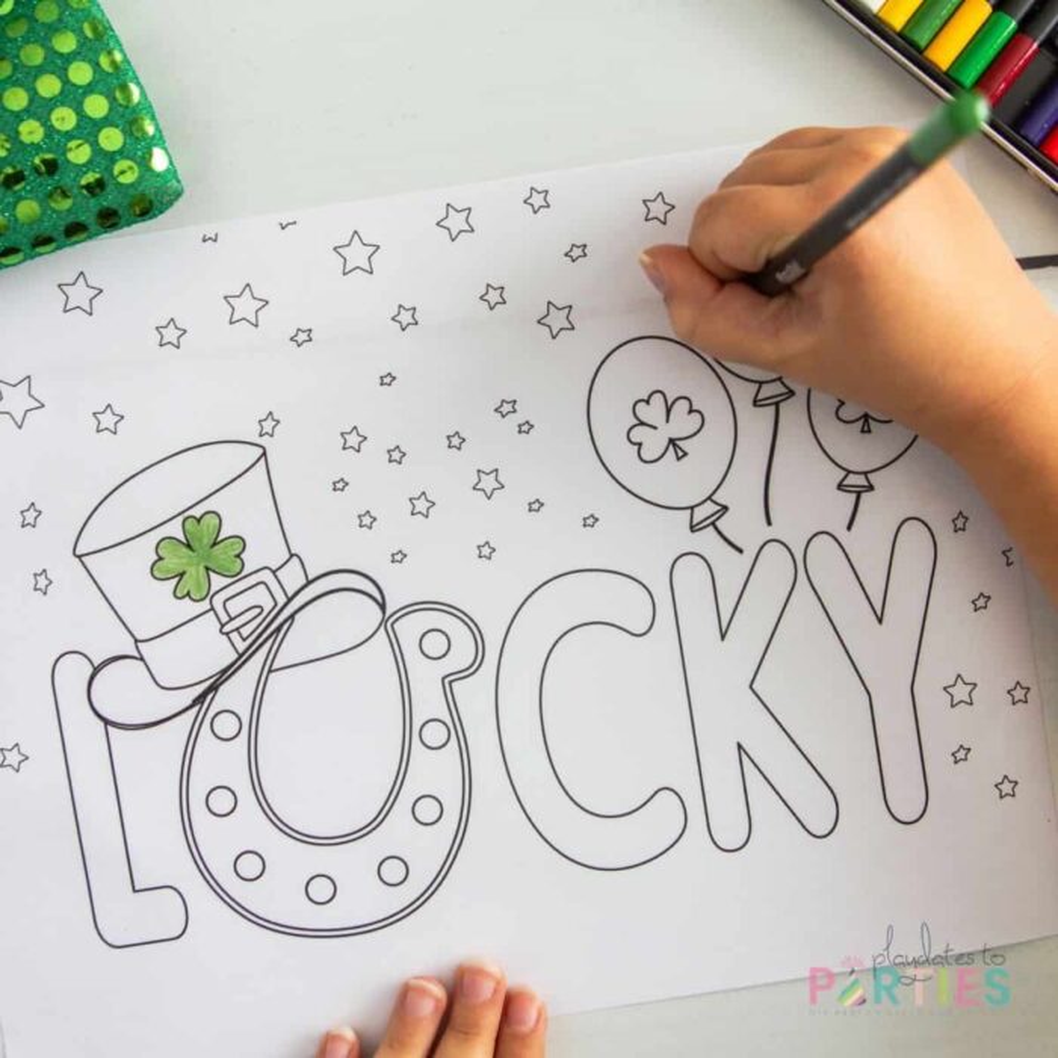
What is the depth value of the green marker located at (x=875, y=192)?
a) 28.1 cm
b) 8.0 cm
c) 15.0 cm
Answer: a
